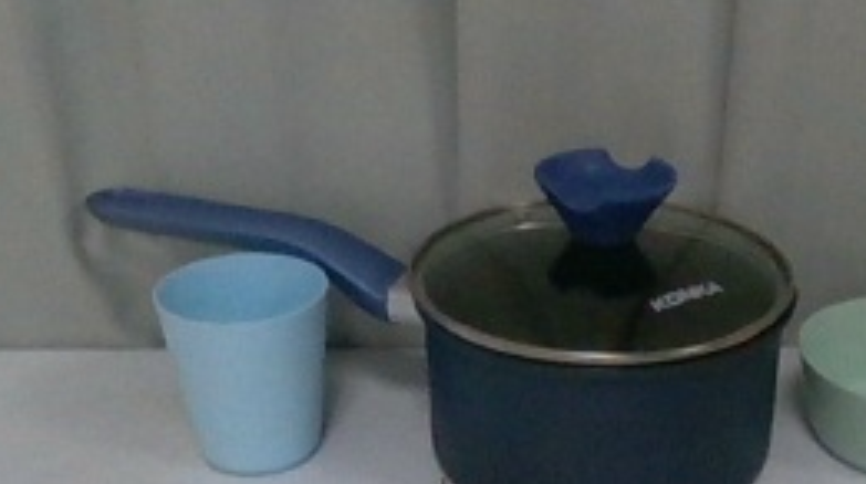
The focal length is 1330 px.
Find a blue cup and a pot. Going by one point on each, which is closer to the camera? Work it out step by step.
Blue cup: pixel (247, 309), depth ≈ 61.4 cm
Pot: pixel (658, 309), depth ≈ 54.8 cm
Depths: 54.8 < 61.4
Answer: pot
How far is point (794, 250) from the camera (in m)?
0.67
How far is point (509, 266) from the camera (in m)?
0.58
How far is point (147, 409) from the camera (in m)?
0.66
